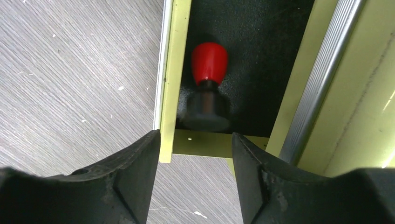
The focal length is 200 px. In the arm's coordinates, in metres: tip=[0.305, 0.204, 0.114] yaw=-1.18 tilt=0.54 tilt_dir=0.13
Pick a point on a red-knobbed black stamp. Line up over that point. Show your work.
Red-knobbed black stamp: pixel (208, 79)
Where the gripper would land: (184, 98)
Error right in the picture ≈ 0.019 m
Error up in the picture ≈ 0.032 m
Picture right, in the arm's axes = (cos(yaw), sin(yaw)) = (cos(-1.18), sin(-1.18)) = (0.381, -0.925)
Picture up, in the arm's axes = (-sin(yaw), cos(yaw)) = (0.925, 0.381)
Move = error right * picture right + error up * picture up = 0.019 * (0.381, -0.925) + 0.032 * (0.925, 0.381) = (0.037, -0.005) m
Goal = tip + move = (0.305, 0.204) + (0.037, -0.005) = (0.342, 0.199) m
Distance to move = sqrt(0.037^2 + (-0.005)^2) = 0.037 m
Already lined up (within 0.02 m)? 0.037 >= 0.02, so no
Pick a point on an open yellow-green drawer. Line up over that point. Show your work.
Open yellow-green drawer: pixel (170, 70)
Where the gripper would land: (184, 98)
Error right in the picture ≈ -0.015 m
Error up in the picture ≈ 0.044 m
Picture right, in the arm's axes = (cos(yaw), sin(yaw)) = (cos(-1.18), sin(-1.18)) = (0.381, -0.925)
Picture up, in the arm's axes = (-sin(yaw), cos(yaw)) = (0.925, 0.381)
Move = error right * picture right + error up * picture up = -0.015 * (0.381, -0.925) + 0.044 * (0.925, 0.381) = (0.035, 0.031) m
Goal = tip + move = (0.305, 0.204) + (0.035, 0.031) = (0.340, 0.235) m
Distance to move = sqrt(0.035^2 + 0.031^2) = 0.047 m
Already lined up (within 0.02 m)? 0.047 >= 0.02, so no
